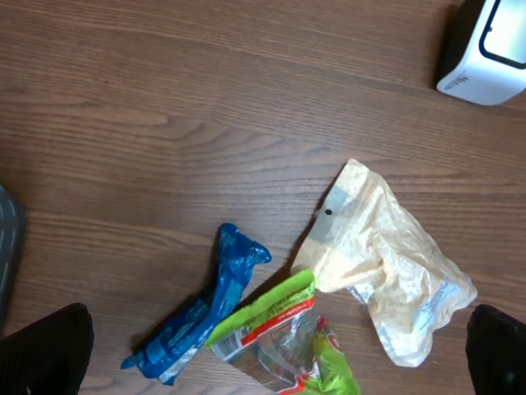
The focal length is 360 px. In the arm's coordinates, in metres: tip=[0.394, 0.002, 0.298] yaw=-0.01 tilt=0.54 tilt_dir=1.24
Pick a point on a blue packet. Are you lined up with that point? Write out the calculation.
Blue packet: at (167, 352)
Going straight down, the gripper lands at: (223, 244)
Error right in the picture ≈ -0.054 m
Error up in the picture ≈ -0.104 m
Picture right, in the arm's axes = (cos(yaw), sin(yaw)) = (cos(-0.01), sin(-0.01)) = (1.000, -0.010)
Picture up, in the arm's axes = (-sin(yaw), cos(yaw)) = (0.010, 1.000)
Move = error right · picture right + error up · picture up = -0.054 · (1.000, -0.010) + (-0.104) · (0.010, 1.000) = (-0.055, -0.103) m
Goal = tip + move = (0.394, 0.002) + (-0.055, -0.103) = (0.339, -0.101) m
Distance to move = √((-0.055)² + (-0.103)²) = 0.117 m
Lined up (within 0.02 m)? 0.117 ≥ 0.02, so no
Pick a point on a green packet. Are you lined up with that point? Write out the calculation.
Green packet: at (274, 339)
Going straight down, the gripper lands at: (223, 244)
Error right in the picture ≈ 0.049 m
Error up in the picture ≈ -0.090 m
Picture right, in the arm's axes = (cos(yaw), sin(yaw)) = (cos(-0.01), sin(-0.01)) = (1.000, -0.010)
Picture up, in the arm's axes = (-sin(yaw), cos(yaw)) = (0.010, 1.000)
Move = error right · picture right + error up · picture up = 0.049 · (1.000, -0.010) + (-0.090) · (0.010, 1.000) = (0.048, -0.090) m
Goal = tip + move = (0.394, 0.002) + (0.048, -0.090) = (0.442, -0.088) m
Distance to move = √(0.048² + (-0.090)²) = 0.102 m
Lined up (within 0.02 m)? 0.102 ≥ 0.02, so no
